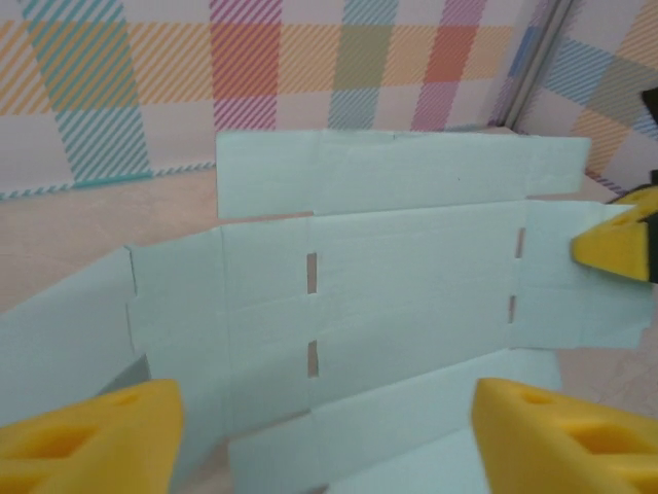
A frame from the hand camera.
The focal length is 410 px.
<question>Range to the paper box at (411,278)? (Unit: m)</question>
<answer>0.219</answer>
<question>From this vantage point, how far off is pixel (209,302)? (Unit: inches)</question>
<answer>6.7</answer>
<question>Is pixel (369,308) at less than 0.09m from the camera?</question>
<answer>no</answer>
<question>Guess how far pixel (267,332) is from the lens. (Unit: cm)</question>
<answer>18.8</answer>
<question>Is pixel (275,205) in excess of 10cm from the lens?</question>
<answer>yes</answer>
